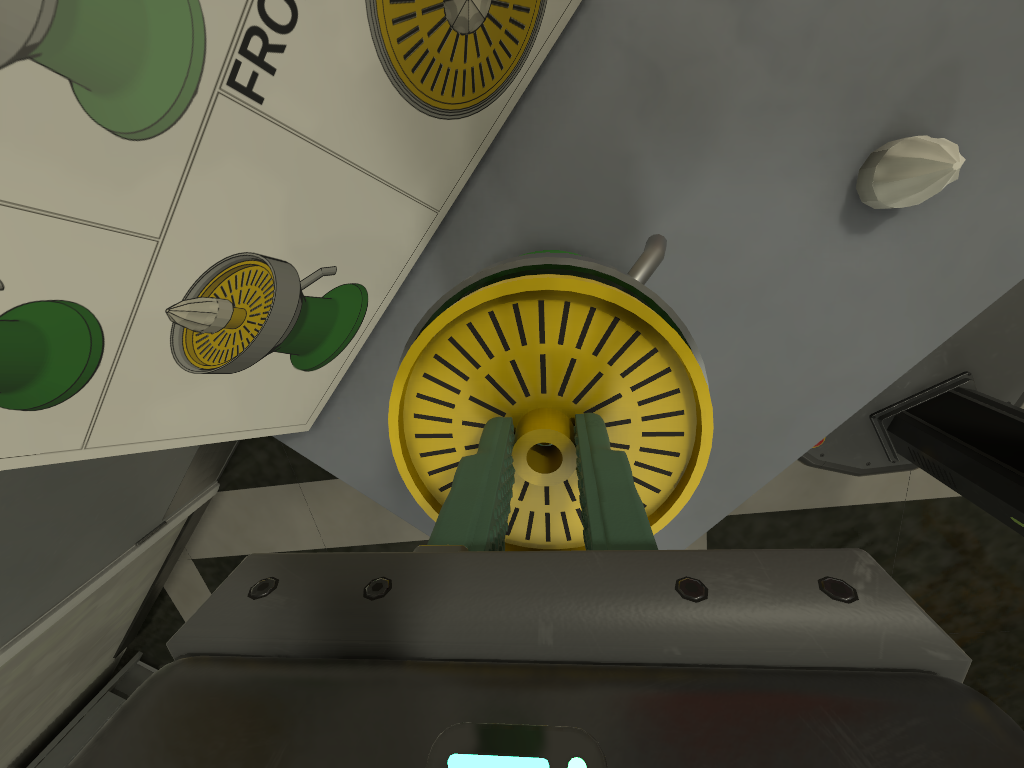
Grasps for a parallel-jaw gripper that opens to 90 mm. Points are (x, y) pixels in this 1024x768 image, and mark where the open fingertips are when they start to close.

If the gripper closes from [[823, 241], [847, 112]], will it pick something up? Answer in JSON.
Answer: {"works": false, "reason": "misses"}

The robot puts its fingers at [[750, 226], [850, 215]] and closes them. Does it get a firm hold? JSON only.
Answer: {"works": false, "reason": "misses"}

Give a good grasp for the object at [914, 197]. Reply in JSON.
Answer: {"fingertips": [[886, 236], [914, 103]]}

